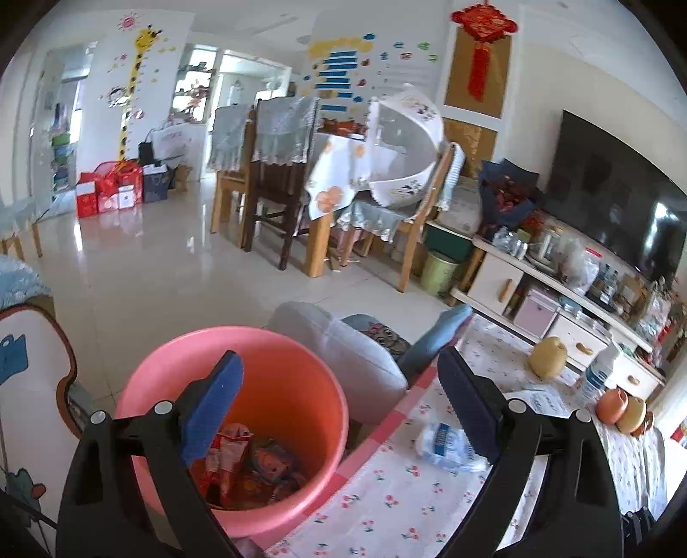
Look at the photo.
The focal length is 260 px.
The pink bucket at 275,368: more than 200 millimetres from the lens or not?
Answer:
yes
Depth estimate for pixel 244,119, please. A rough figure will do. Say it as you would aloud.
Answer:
one thousand two hundred eleven millimetres
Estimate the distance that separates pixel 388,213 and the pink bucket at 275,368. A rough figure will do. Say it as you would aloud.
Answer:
one thousand two hundred forty-two millimetres
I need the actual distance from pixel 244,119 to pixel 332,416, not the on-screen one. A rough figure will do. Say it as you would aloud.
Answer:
one thousand five hundred twenty-three millimetres
